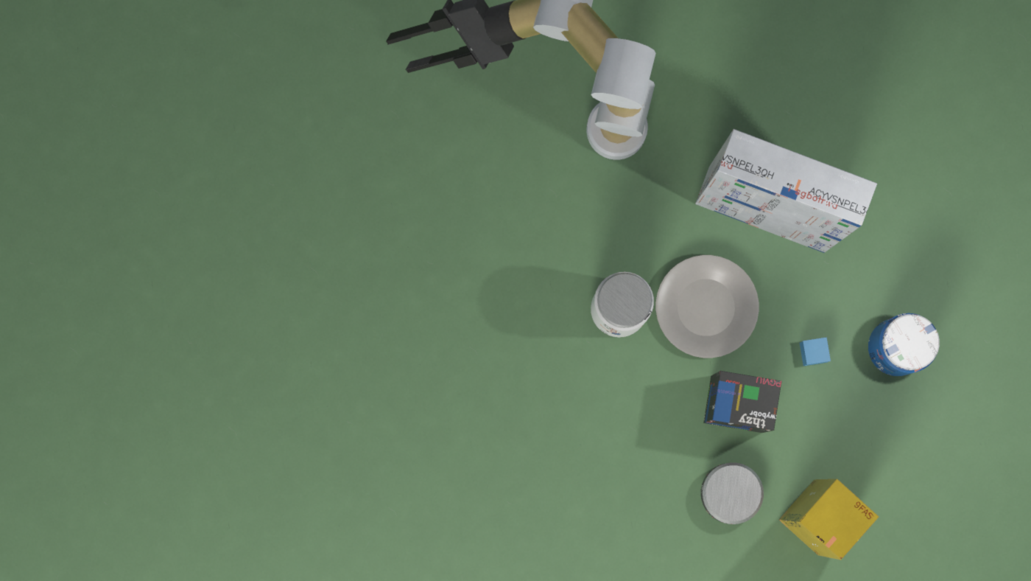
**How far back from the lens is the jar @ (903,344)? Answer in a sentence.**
The camera is 8.7 feet from the jar @ (903,344).

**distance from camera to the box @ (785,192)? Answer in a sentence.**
It's 8.2 feet away.

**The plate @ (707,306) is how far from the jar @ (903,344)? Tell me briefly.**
Around 0.9 feet, point to point.

